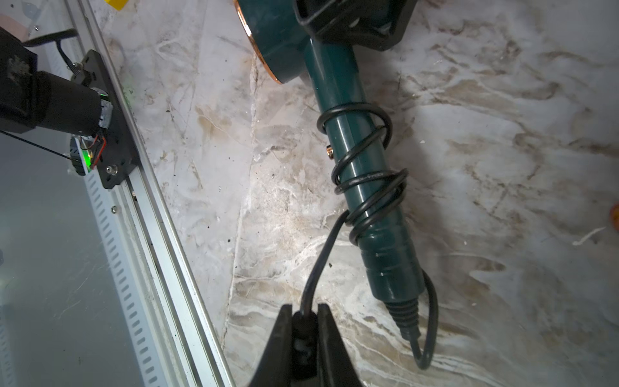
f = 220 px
The actual distance between point (425, 187) and the hair dryer at (338, 84) is close to 9.9 cm.
The camera is separated from the hair dryer at (338, 84) by 14.0 cm.
From the viewpoint of this photo, point (129, 305) is 28.3 cm away.
Depth comparison of point (199, 364) and the desk at (502, 167): the farther is point (199, 364).
